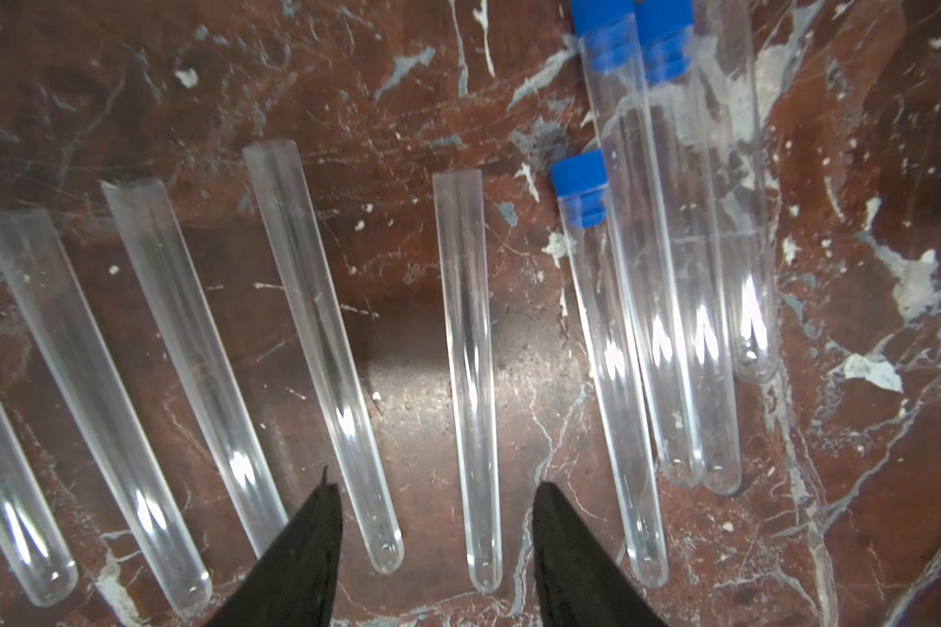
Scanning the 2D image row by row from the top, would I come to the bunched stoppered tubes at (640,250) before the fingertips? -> yes
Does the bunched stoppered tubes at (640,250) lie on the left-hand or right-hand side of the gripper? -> right
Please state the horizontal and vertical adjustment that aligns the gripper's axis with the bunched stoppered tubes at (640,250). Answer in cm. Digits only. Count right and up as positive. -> 7.0, 4.3
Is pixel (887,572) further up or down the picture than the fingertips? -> down
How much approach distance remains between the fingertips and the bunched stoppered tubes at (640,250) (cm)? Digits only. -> 5.7
